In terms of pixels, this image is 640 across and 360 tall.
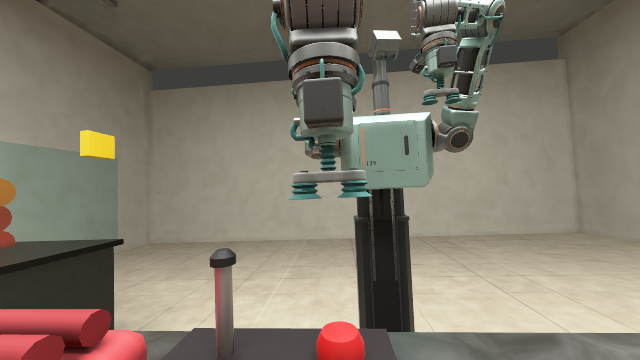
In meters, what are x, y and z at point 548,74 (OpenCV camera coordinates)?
(4.647, -2.146, 4.971)

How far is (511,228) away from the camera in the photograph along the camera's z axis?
4916 millimetres

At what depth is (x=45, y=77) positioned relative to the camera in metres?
3.672

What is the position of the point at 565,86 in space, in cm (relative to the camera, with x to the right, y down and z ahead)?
(495.8, -188.8, 493.6)

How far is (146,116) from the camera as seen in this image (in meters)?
5.591

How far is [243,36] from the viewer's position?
4694 millimetres

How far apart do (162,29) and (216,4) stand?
131.0 cm

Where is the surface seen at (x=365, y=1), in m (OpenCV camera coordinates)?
(0.734, -2.878, 3.941)

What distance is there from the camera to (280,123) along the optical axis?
5380mm

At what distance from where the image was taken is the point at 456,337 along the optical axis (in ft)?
0.866

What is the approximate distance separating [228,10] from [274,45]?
115.9 centimetres

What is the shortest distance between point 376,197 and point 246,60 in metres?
5.632

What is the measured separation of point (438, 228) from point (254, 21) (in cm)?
526.6

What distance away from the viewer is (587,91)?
14.922ft

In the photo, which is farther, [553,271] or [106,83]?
[106,83]

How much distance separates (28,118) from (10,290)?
3666 mm

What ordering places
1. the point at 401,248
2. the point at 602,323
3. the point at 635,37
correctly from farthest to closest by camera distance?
the point at 635,37 > the point at 602,323 > the point at 401,248

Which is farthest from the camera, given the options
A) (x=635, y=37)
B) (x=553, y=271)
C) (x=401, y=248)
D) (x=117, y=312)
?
(x=635, y=37)

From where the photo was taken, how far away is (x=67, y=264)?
1.493 metres

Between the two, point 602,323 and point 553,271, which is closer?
point 602,323

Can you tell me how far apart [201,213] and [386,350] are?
590.5 cm

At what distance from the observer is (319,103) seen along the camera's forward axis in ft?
0.631

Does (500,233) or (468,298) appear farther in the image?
(500,233)
